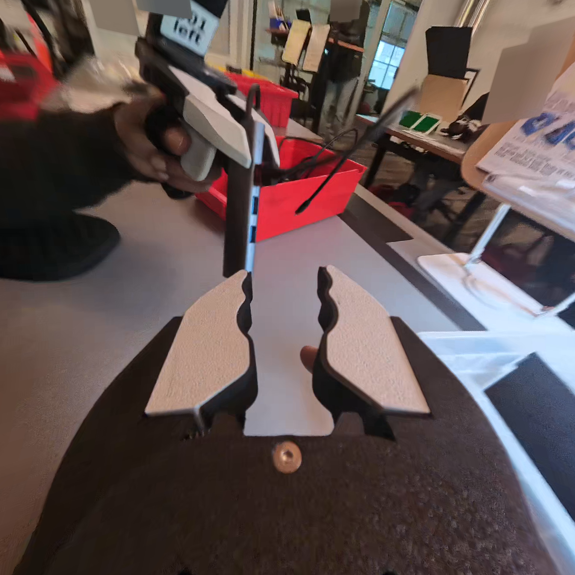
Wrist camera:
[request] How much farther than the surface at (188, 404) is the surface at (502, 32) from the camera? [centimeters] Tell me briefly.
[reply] Estimated 327.7 centimeters.
